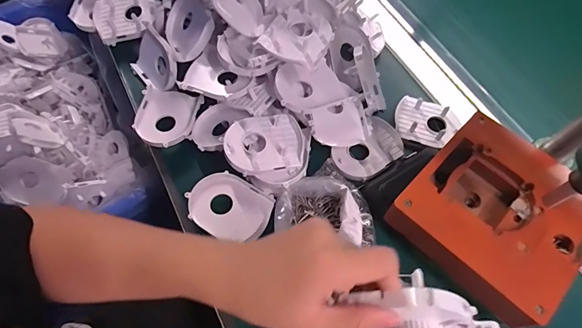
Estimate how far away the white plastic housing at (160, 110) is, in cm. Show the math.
Edge pixels: (137, 111), (192, 127)
Physical size: about 6.9 cm
Size in pixels = sqrt((192 - 137)^2 + (127 - 111)^2) = 57 px
Focal length: about 370 px
Depth = focal length * physical size / size in pixels = 370 * 6.9 / 57 = 44.8 cm
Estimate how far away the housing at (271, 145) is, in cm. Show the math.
Edge pixels: (223, 150), (310, 150)
Physical size: about 9.5 cm
Size in pixels = 310 - 223 = 87 px
Depth = focal length * physical size / size in pixels = 370 * 9.5 / 87 = 40.4 cm
